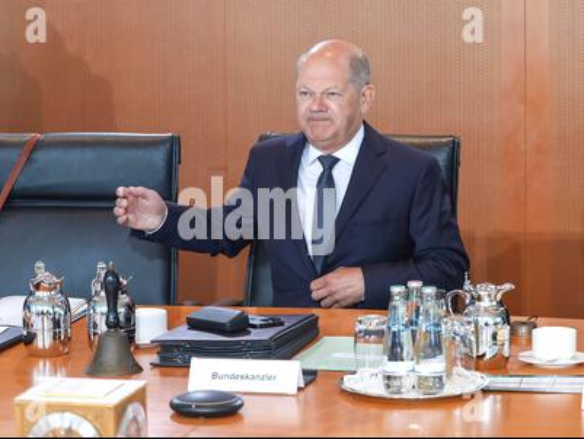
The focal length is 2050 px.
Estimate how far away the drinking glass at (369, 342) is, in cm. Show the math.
Edges: (370, 314), (367, 370)
Real size: about 9.9 cm
Size in the image = sqrt((370 - 367)^2 + (370 - 314)^2) = 56 px
Depth = focal length * real size / size in the image = 2050 * 9.9 / 56 = 362.4 cm
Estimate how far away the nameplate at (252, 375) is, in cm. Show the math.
Edges: (188, 374), (302, 378)
Real size: about 18.8 cm
Size in the image = sqrt((302 - 188)^2 + (378 - 374)^2) = 114 px
Depth = focal length * real size / size in the image = 2050 * 18.8 / 114 = 338.1 cm
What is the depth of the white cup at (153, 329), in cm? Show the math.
Edges: (149, 307), (149, 345)
Real size: about 7.5 cm
Size in the image = 345 - 307 = 38 px
Depth = focal length * real size / size in the image = 2050 * 7.5 / 38 = 404.6 cm
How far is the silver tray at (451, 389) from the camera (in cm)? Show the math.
Edges: (340, 386), (487, 384)
Real size: about 24.0 cm
Size in the image = sqrt((487 - 340)^2 + (386 - 384)^2) = 147 px
Depth = focal length * real size / size in the image = 2050 * 24.0 / 147 = 334.7 cm
